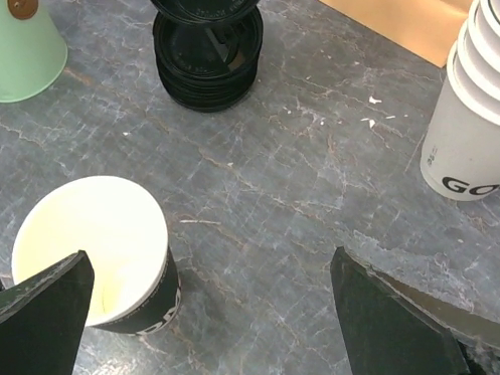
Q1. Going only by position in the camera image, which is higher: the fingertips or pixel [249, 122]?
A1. pixel [249, 122]

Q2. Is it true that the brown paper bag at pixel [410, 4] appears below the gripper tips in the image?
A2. no

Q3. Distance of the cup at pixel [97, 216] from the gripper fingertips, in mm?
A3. about 129 millimetres

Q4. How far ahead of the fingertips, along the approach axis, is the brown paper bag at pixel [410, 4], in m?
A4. about 0.295 metres

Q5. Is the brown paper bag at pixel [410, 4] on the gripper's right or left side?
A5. right

